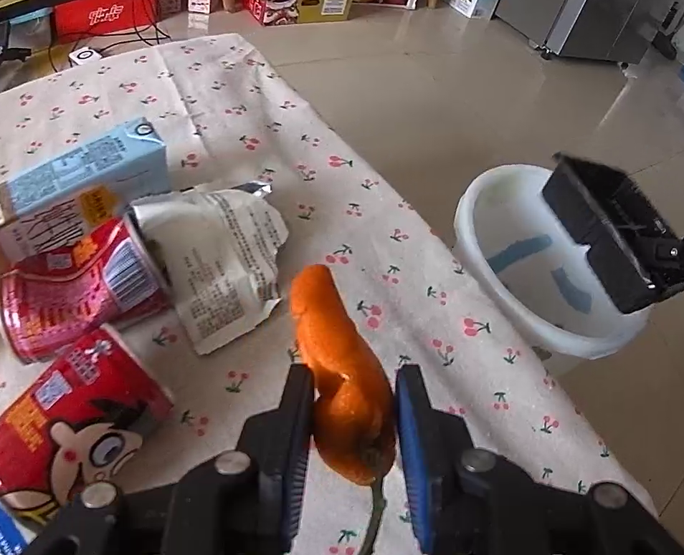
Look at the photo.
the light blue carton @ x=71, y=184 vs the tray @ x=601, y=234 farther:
The tray.
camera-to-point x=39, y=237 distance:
19.4 centimeters.
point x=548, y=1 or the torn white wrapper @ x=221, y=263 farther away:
Point x=548, y=1.
